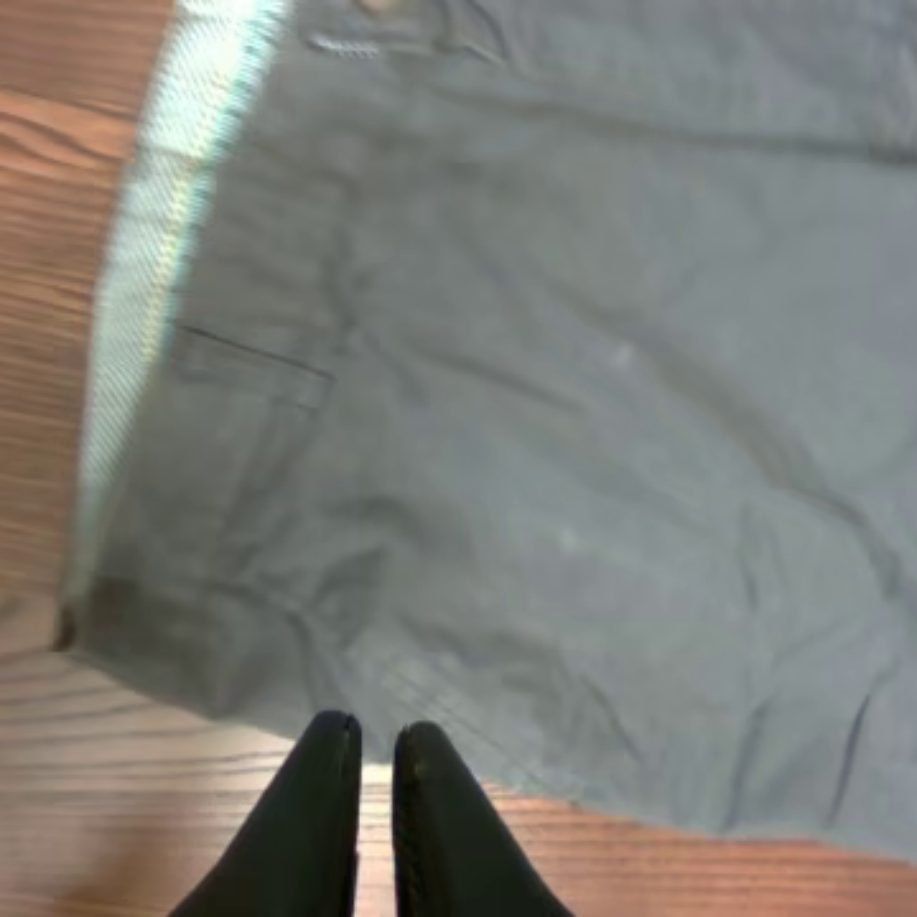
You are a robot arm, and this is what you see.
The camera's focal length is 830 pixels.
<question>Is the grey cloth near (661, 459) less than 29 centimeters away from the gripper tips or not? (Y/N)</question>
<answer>Y</answer>
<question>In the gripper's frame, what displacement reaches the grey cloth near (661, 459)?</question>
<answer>right: 9.7 centimeters, then down: 5.5 centimeters, then forward: 19.1 centimeters</answer>
